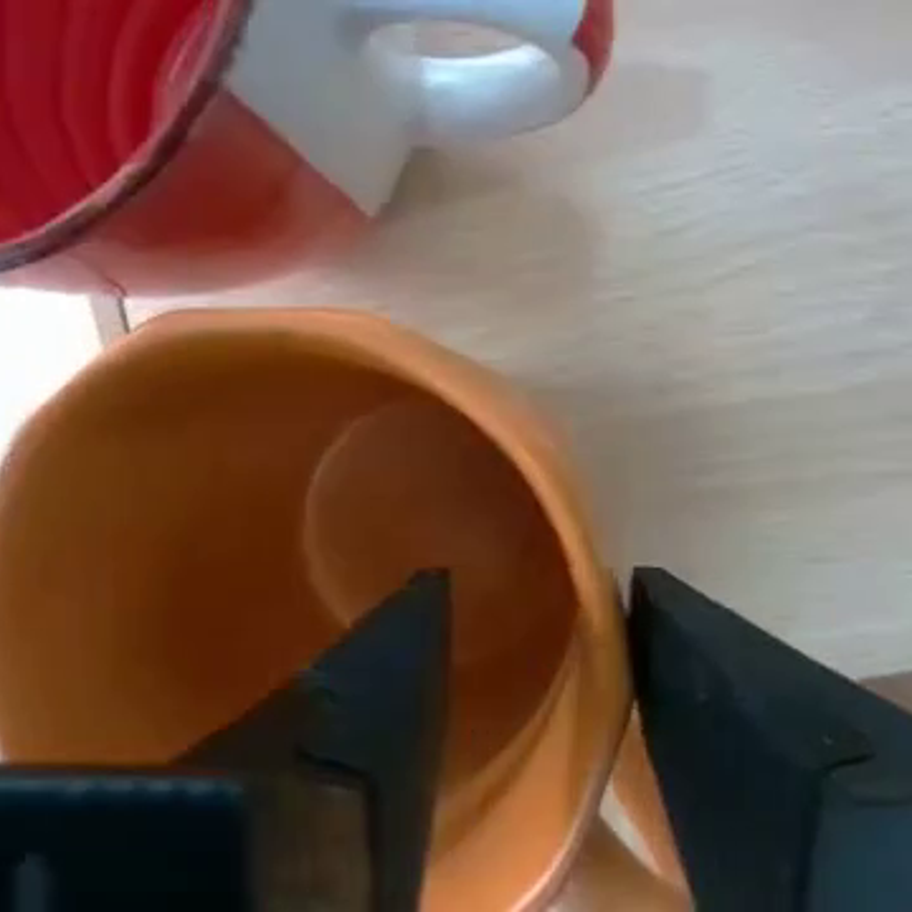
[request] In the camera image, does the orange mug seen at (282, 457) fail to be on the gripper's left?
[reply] no
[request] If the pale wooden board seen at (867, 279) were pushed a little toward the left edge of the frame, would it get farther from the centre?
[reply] no
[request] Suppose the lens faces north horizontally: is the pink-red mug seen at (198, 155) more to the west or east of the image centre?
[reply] west
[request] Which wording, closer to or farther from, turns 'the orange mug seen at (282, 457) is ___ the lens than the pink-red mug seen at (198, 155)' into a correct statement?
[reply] farther from
